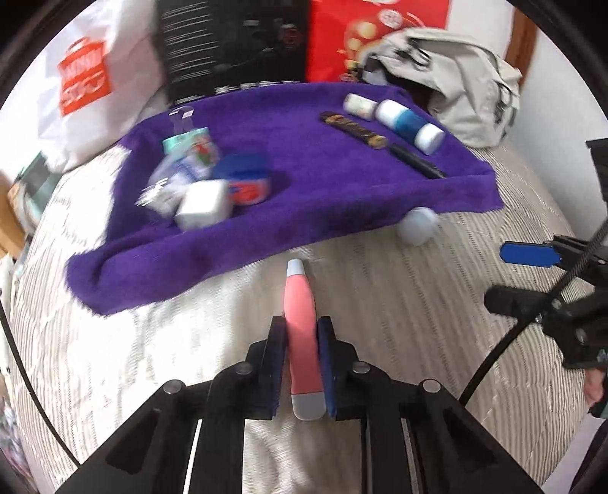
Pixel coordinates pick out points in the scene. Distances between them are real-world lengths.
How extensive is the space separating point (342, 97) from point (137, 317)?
0.321 metres

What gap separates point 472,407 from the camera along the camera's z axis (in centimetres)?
9.9

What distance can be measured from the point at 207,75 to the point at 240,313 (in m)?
0.329

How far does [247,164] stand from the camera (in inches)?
5.47

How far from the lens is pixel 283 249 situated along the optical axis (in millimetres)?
146

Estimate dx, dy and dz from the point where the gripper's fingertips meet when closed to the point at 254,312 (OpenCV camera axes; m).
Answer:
(-0.027, -0.006, 0.002)

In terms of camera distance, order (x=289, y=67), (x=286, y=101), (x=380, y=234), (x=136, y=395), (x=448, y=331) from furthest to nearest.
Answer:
(x=289, y=67) > (x=286, y=101) > (x=380, y=234) > (x=448, y=331) > (x=136, y=395)

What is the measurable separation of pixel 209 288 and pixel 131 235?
63 mm

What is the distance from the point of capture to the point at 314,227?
5.34 inches

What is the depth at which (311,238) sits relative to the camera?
146mm

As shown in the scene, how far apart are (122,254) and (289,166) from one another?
146 mm

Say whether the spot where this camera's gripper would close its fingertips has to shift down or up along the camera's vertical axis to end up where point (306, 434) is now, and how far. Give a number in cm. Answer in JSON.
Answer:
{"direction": "down", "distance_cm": 5.6}

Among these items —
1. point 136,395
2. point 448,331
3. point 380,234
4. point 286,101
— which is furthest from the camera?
point 286,101

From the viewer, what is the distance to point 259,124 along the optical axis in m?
0.224

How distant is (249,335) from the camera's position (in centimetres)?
12.5

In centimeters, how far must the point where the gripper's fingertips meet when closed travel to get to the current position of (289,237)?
5.0

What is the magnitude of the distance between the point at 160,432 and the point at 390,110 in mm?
311

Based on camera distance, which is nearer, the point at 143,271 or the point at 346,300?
the point at 143,271

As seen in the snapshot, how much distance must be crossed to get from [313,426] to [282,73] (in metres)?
0.401

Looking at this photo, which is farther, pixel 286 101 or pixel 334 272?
pixel 286 101

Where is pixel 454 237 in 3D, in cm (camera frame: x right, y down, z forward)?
(13.0, -2.2, 16.5)

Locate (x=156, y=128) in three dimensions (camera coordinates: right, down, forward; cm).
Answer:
(-15.9, -14.9, 19.0)

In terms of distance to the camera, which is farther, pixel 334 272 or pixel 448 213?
pixel 448 213

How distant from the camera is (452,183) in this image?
0.479 ft

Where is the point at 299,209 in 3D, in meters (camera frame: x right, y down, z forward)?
(-0.001, -0.029, 0.123)

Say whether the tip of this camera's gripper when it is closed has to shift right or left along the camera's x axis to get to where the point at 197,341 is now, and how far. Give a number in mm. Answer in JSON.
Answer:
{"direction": "left", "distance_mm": 60}

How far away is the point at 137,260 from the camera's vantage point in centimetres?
10.4
